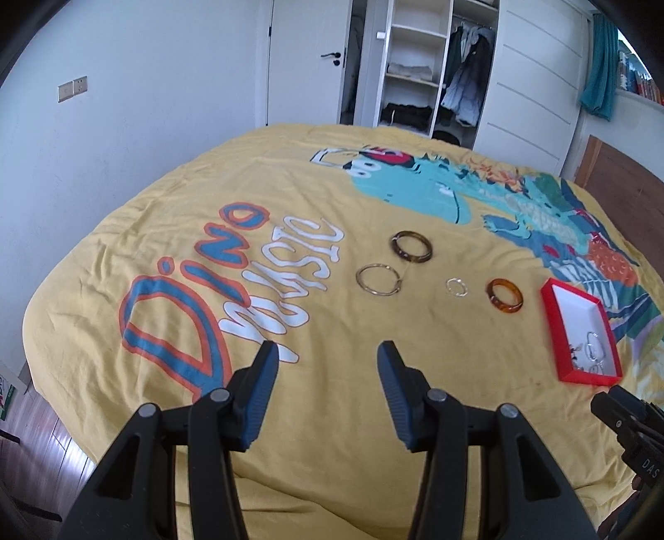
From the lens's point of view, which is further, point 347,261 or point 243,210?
point 243,210

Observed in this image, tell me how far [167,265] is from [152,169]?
1.371 m

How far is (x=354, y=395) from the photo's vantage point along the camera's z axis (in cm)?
24.3

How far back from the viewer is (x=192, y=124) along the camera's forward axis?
4.461 ft

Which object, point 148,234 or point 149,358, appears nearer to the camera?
point 149,358

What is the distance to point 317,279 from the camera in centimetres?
35.7

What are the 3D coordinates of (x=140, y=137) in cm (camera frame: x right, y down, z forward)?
(-110.1, -82.9, 100.4)

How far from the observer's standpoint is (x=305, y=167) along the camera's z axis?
25.35 inches

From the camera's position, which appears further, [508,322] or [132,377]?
[508,322]

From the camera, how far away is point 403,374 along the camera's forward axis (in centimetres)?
8.8

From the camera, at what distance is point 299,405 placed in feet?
0.747

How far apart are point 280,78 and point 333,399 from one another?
2355 mm

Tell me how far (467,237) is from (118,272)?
67.3 cm

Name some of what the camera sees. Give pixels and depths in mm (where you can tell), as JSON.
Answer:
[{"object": "small silver ring", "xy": [457, 288]}, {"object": "red box", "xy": [556, 328]}, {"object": "dark tortoiseshell bangle", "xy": [411, 246]}, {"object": "open wardrobe", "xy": [419, 67]}, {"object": "thin gold hoop", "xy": [379, 279]}, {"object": "white door", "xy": [307, 62], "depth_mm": 1419}]

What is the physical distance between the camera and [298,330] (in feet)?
0.946

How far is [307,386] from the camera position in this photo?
0.243 metres

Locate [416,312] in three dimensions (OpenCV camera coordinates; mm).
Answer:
(122, 45, 337)

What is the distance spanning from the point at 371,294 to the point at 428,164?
64.3 cm
